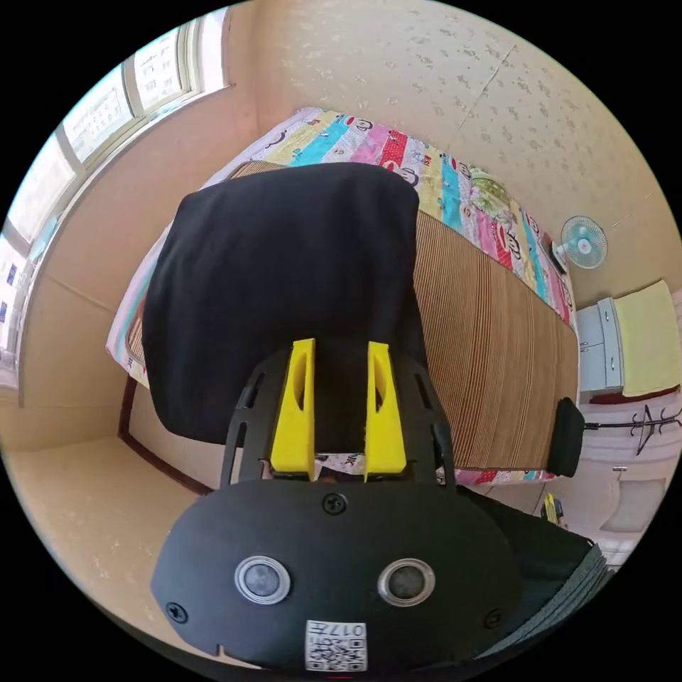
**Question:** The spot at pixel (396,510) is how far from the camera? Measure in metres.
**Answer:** The depth is 0.044 metres.

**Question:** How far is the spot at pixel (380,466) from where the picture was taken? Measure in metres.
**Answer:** Approximately 0.062 metres.

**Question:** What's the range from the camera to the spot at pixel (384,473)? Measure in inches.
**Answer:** Roughly 2.4 inches.

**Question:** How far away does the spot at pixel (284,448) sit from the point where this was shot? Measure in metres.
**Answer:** Roughly 0.066 metres.

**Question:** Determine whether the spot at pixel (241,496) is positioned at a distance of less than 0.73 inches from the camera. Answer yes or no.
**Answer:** no

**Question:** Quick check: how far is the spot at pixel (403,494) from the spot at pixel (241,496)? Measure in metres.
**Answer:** That's roughly 0.048 metres.

